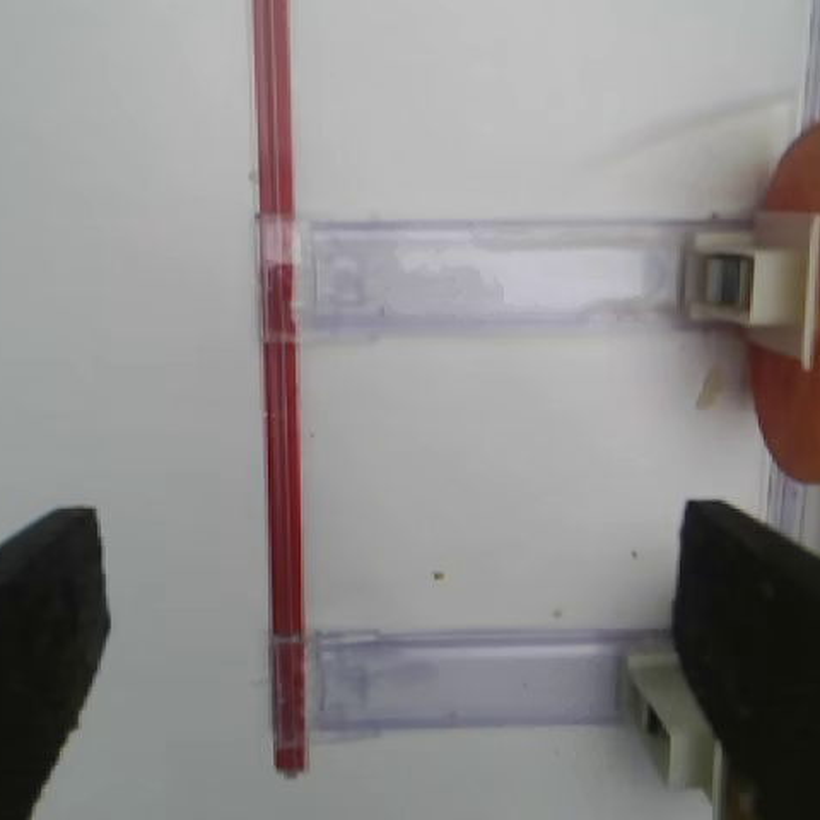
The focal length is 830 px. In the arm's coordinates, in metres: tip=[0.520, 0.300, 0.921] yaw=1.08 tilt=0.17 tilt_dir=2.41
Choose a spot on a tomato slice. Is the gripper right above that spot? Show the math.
Tomato slice: at (819, 414)
Going straight down, the gripper lands at: (366, 361)
Error right in the image ≈ 0.116 m
Error up in the image ≈ -0.004 m
Image right, in the arm's axes = (cos(yaw), sin(yaw)) = (cos(1.08), sin(1.08)) = (0.471, 0.882)
Image up, in the arm's axes = (-sin(yaw), cos(yaw)) = (-0.882, 0.471)
Move = error right × image right + error up × image up = 0.116 × (0.471, 0.882) + (-0.004) × (-0.882, 0.471) = (0.058, 0.100) m
Goal = tip + move = (0.520, 0.300) + (0.058, 0.100) = (0.578, 0.400) m
Length of the move = √(0.058² + 0.100²) = 0.116 m
Lined up (within 0.02 m)? 0.116 ≥ 0.02, so no
